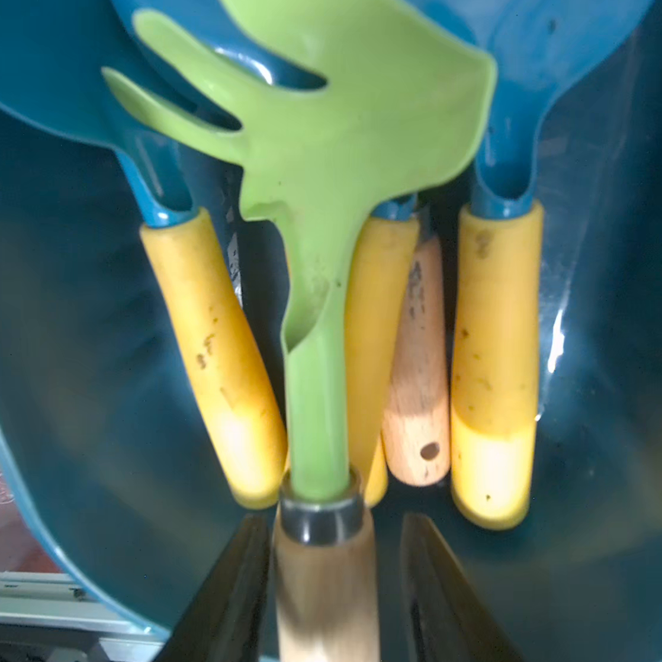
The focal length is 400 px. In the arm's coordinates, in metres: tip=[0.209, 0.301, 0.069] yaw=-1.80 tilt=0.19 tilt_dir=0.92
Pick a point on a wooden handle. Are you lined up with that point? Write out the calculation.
Wooden handle: pixel (415, 416)
Spot straight below the gripper: (362, 393)
Error right in the picture ≈ 0.018 m
Error up in the picture ≈ 0.010 m (measured in the arm's xy plane; from this camera angle, the point appears below the landing spot)
Picture right, in the arm's axes = (cos(yaw), sin(yaw)) = (cos(-1.80), sin(-1.80)) = (-0.227, -0.974)
Picture up, in the arm's axes = (-sin(yaw), cos(yaw)) = (0.974, -0.227)
Move = error right × picture right + error up × picture up = 0.018 × (-0.227, -0.974) + 0.010 × (0.974, -0.227) = (0.006, -0.020) m
New position = tip + move = (0.209, 0.301) + (0.006, -0.020) = (0.215, 0.281) m
Length of the move = √(0.006² + (-0.020)²) = 0.021 m
Lined up (within 0.02 m)? 0.021 ≥ 0.02, so no
